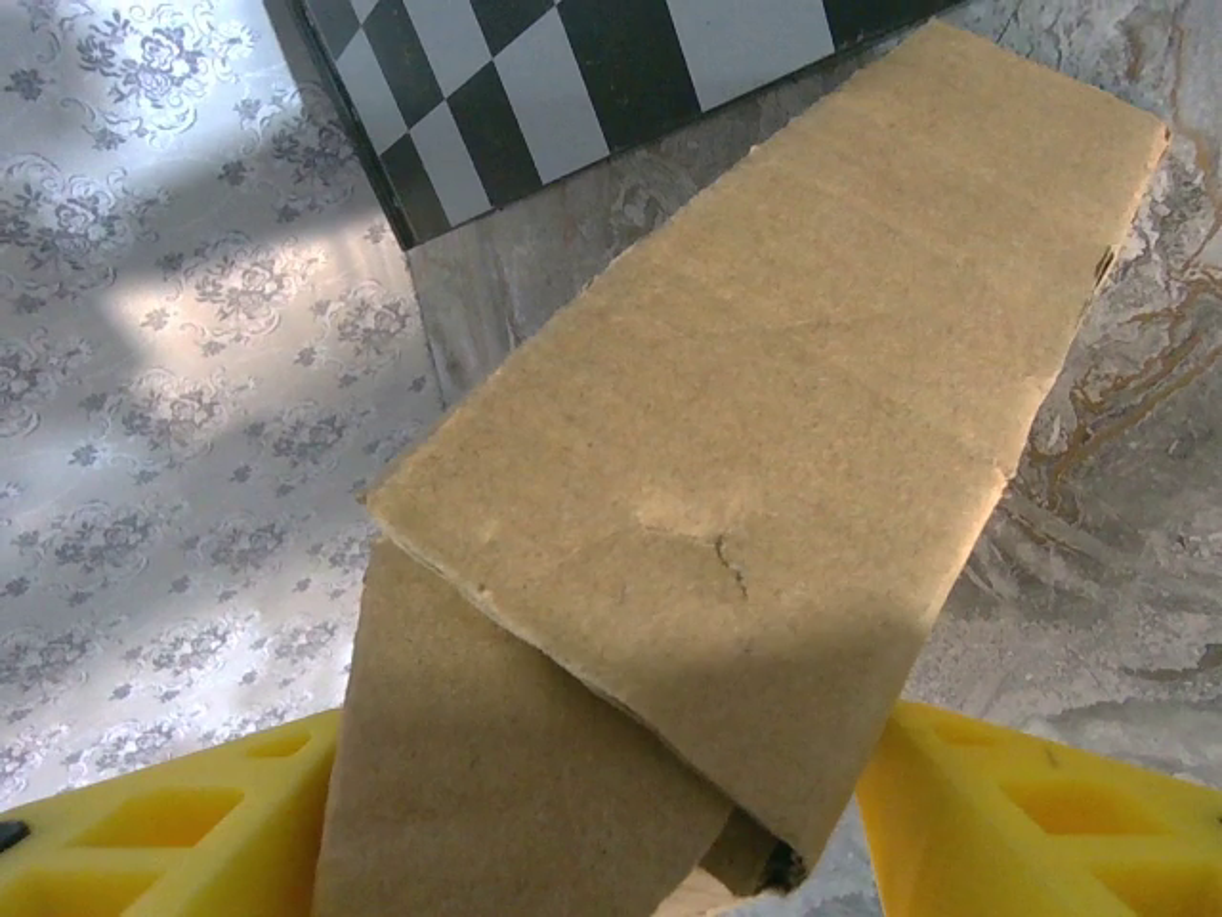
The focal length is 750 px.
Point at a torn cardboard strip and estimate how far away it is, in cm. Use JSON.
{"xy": [718, 495], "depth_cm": 7.4}
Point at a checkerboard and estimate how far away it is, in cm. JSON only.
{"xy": [485, 100], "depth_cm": 24.4}
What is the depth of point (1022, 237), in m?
0.102
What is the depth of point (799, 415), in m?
0.080
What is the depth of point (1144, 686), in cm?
20.9
